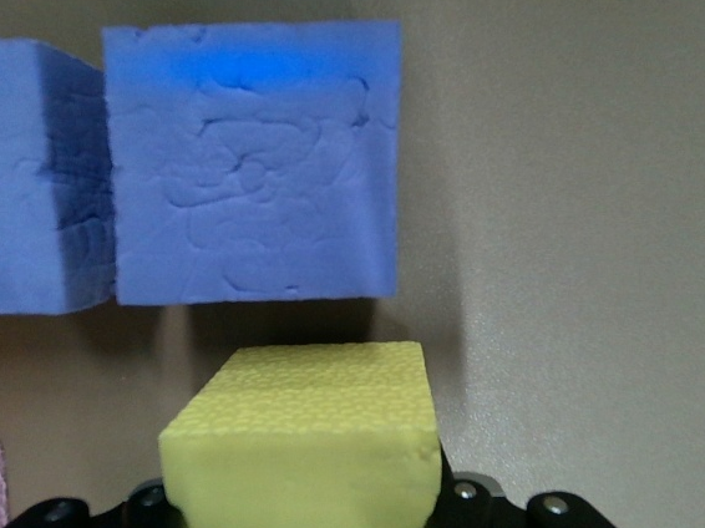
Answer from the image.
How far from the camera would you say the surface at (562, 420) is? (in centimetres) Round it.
17 cm, roughly.
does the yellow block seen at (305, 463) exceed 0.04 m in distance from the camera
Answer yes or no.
Yes.
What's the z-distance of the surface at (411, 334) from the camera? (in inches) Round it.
I'd say 7 in.
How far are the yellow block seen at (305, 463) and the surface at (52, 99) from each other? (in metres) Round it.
~0.10 m
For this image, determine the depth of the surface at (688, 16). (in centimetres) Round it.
15 cm.
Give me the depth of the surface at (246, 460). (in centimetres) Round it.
Roughly 10 cm from the viewpoint.
